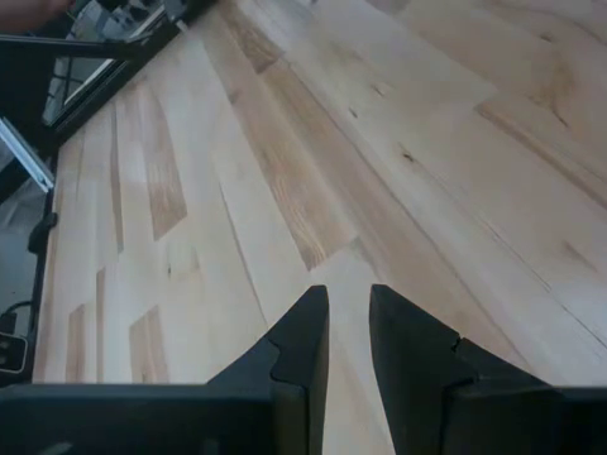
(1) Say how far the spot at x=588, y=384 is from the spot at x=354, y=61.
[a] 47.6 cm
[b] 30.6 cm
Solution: b
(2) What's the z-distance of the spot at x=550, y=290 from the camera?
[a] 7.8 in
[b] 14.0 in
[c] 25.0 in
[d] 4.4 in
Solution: a
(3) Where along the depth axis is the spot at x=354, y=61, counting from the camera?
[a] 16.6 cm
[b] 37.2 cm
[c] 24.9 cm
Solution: b
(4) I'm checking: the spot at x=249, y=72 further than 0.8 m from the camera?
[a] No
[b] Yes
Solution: a
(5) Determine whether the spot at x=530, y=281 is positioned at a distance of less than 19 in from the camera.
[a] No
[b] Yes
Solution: b
